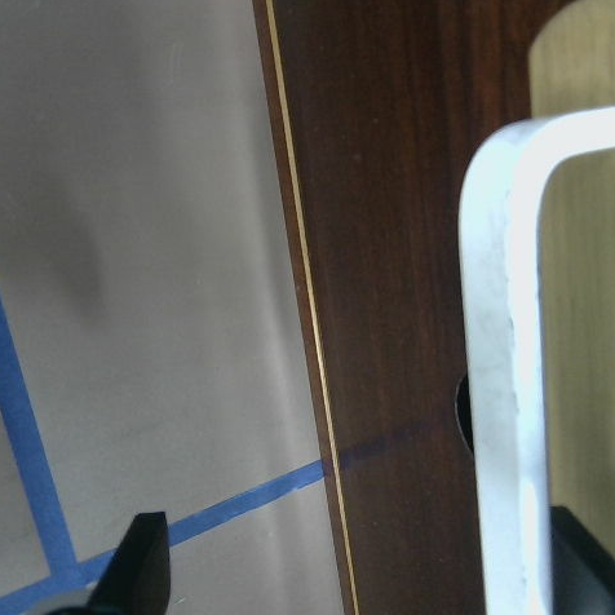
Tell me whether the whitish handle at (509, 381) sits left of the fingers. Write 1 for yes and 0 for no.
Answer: 0
